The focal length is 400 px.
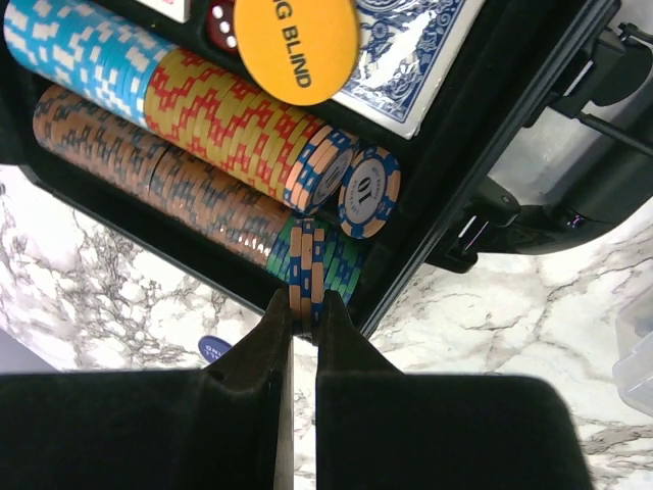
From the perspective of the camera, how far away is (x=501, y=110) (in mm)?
111

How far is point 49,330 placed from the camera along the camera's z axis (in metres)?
0.521

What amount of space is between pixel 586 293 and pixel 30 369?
78.1 cm

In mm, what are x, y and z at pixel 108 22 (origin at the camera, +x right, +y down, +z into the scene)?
(-89, -91, 160)

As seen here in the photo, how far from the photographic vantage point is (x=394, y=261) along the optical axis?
16.4cm

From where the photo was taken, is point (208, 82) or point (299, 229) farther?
point (208, 82)

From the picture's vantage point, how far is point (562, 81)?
0.326ft

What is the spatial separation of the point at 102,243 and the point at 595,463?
39.8 centimetres

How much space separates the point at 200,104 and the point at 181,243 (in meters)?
0.088

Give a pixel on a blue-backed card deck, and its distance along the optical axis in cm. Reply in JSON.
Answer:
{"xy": [408, 51], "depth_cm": 12.9}

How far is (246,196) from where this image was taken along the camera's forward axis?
186 millimetres

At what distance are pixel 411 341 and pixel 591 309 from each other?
0.102 m

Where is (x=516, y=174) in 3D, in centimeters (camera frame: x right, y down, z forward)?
(7.8, -3.0, 16.6)

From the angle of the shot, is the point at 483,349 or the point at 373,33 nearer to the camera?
the point at 373,33

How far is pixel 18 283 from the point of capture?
464 mm

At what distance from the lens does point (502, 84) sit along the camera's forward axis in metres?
0.112

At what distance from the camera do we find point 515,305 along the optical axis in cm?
20.7

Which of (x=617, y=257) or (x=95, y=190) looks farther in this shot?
(x=95, y=190)
